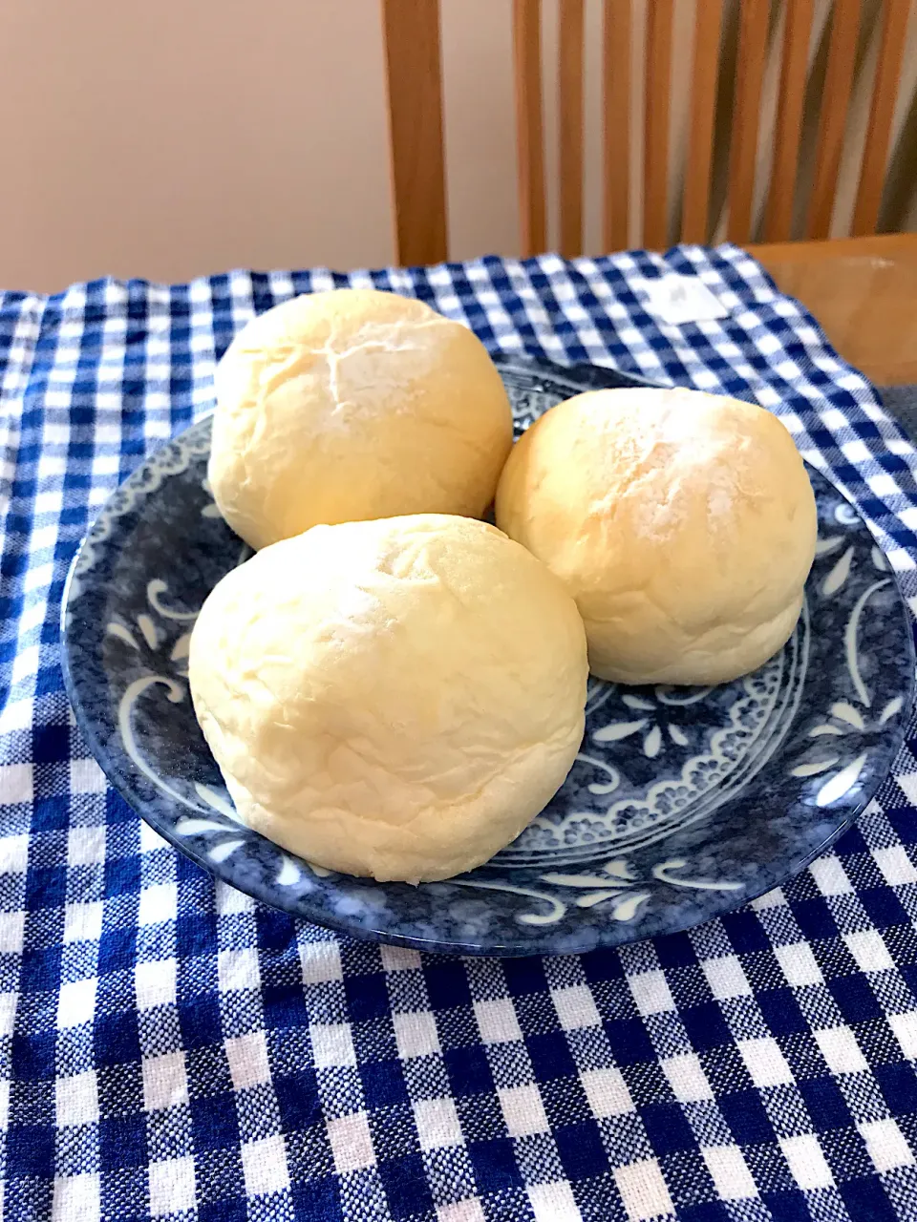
will need to grip the white bread bun seen at (392, 694), how wide is it
Use millimeters. Tell me briefly. Answer: Close to 90 millimetres.
Along the viewing direction, how far away is the white bread bun seen at (392, 694) in millimeters? Tell me briefly. Answer: Estimated at 341 millimetres.
